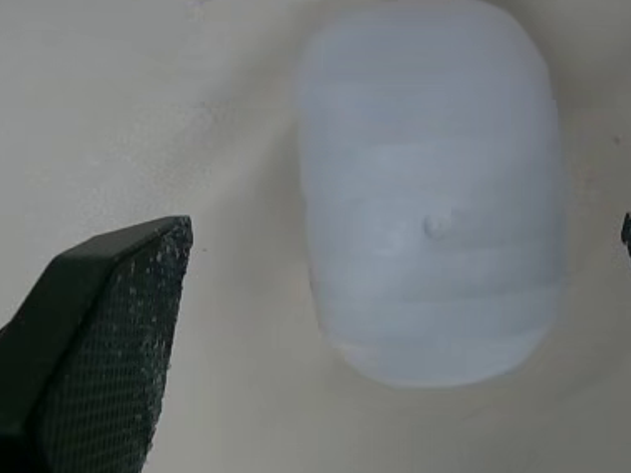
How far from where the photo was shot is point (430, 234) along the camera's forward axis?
3.55 inches

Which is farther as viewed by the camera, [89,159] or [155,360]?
[89,159]

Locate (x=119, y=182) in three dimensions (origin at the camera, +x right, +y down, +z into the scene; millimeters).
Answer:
(-39, -11, 131)

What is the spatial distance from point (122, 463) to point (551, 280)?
6.3 cm

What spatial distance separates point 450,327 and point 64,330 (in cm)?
5.2

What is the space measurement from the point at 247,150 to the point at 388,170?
42 millimetres

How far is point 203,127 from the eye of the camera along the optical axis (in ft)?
0.415

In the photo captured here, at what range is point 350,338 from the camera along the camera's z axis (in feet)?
0.321

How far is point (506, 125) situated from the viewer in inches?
3.55

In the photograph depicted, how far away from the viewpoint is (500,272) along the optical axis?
3.60 inches

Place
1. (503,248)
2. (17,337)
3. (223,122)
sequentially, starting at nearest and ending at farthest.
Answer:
1. (17,337)
2. (503,248)
3. (223,122)

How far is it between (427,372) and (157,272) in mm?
41

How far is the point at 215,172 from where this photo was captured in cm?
12.7

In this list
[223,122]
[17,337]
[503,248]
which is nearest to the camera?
[17,337]

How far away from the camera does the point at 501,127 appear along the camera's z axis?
9.0 centimetres

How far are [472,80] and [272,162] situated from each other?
0.153 ft

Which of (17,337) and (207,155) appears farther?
(207,155)

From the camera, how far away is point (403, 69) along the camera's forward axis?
0.303 feet

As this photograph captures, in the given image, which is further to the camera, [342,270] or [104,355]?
[342,270]

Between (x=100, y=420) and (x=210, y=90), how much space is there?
7.2 centimetres

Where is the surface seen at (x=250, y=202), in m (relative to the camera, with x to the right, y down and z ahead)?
(-0.012, -0.007, 0.127)

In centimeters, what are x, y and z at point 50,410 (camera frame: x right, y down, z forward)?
(-2.4, 1.5, 6.1)

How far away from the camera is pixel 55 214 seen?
13.4cm
